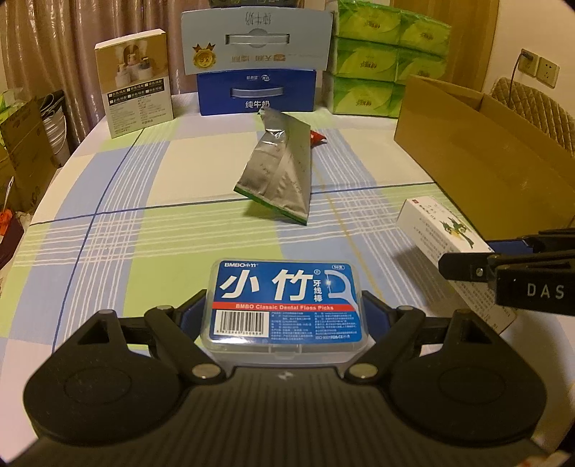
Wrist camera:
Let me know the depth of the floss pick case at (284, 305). Approx. 128 mm
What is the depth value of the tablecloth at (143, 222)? Approx. 269 mm
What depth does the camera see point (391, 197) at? Approx. 324 mm
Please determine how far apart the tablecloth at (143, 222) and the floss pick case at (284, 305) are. Approx. 216 mm
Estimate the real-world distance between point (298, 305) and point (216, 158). Approx. 292 mm
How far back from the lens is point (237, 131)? Approx. 432 mm
